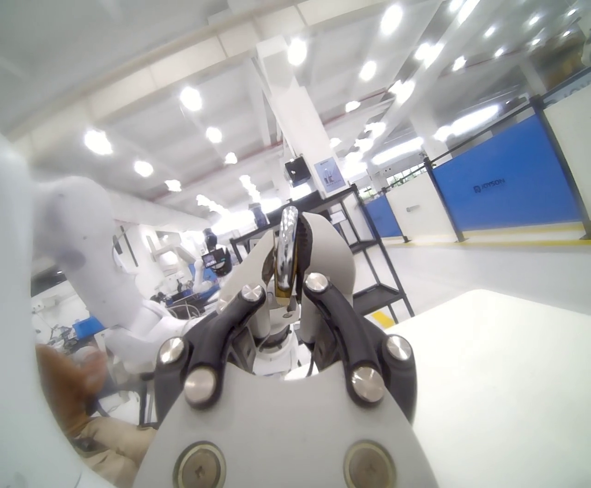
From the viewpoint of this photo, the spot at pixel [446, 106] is 535.7 cm away.
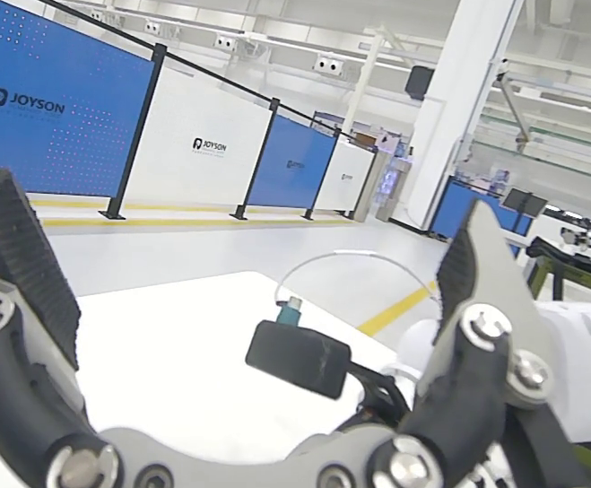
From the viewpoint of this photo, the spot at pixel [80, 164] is 237.1 cm away.
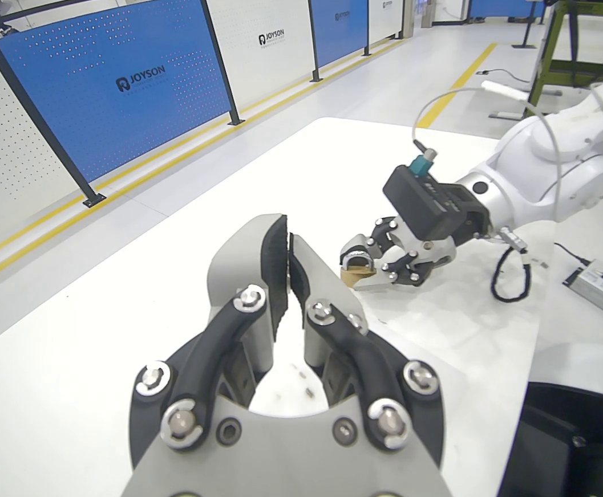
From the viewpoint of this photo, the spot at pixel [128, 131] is 188.7 cm away.
